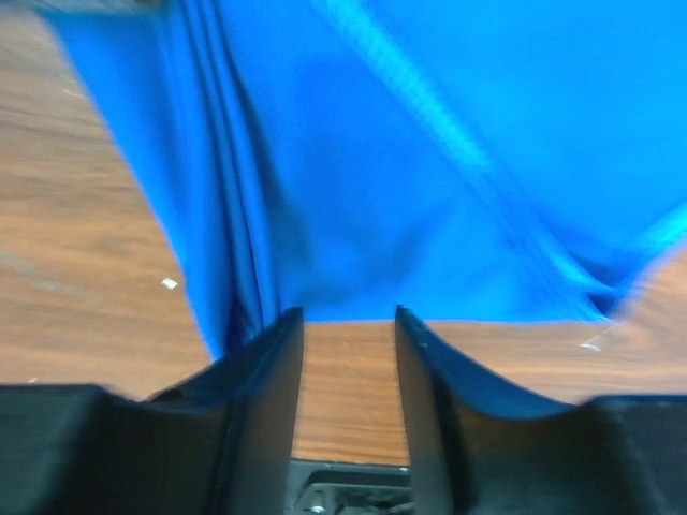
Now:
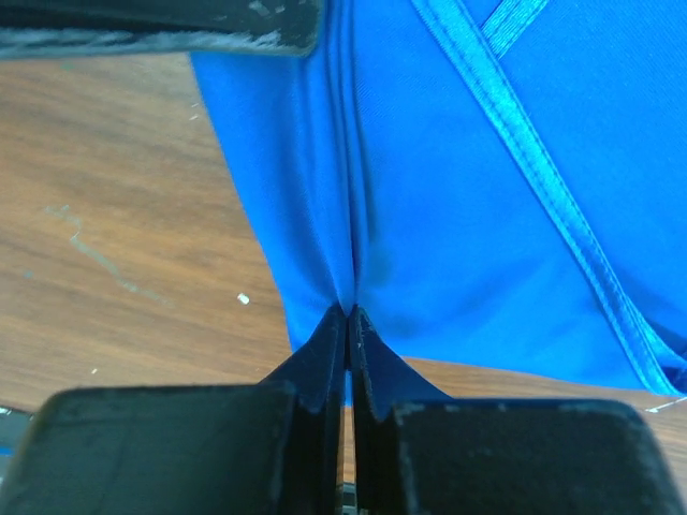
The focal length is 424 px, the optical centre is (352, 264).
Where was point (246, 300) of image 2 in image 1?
[172, 285]
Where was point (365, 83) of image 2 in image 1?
[238, 38]
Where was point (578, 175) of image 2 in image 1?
[469, 115]
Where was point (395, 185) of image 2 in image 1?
[292, 144]
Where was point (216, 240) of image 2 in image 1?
[126, 225]
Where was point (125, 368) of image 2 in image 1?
[64, 374]
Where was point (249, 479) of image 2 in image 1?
on the gripper
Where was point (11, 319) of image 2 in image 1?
out of view
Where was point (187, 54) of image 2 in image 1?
[46, 23]
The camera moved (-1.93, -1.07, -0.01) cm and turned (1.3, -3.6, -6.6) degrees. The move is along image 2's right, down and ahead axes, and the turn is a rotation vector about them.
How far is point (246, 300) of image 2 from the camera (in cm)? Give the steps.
In image 1: (172, 285)
Lens distortion: small
Corrected for the turn = (172, 285) rotated by (-1.3, 3.6, 6.6) degrees = (201, 275)
Shift in x = 201 − 246 = -45 px
Pixels from centre = 201 − 352 = -151 px
Depth = (focal length × move right − pixels from centre × move ahead) ÷ shift = (424 × (-1.93) − (-151) × (-0.01)) ÷ (-45) = (-818.32 − 1.51) ÷ (-45) = -819.83 ÷ (-45) = 18.2 cm
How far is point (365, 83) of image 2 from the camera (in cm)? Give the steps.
In image 1: (238, 38)
Lens distortion: small
Corrected for the turn = (238, 38) rotated by (-1.3, 3.6, 6.6) degrees = (293, 43)
Shift in x = 293 − 365 = -72 px
Pixels from centre = 293 − 352 = -59 px
Depth = (focal length × move right − pixels from centre × move ahead) ÷ shift = (424 × (-1.93) − (-59) × (-0.01)) ÷ (-72) = (-818.32 − 0.59) ÷ (-72) = -818.91 ÷ (-72) = 11.4 cm
